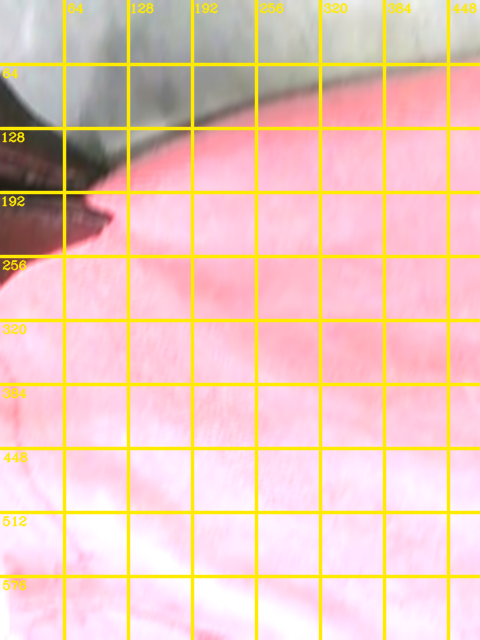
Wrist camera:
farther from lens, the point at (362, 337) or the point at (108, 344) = point at (108, 344)
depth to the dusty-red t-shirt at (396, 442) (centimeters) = 14
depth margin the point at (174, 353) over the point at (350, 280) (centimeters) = 2
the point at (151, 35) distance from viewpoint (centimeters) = 13
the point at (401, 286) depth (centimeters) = 13
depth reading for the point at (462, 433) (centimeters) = 13
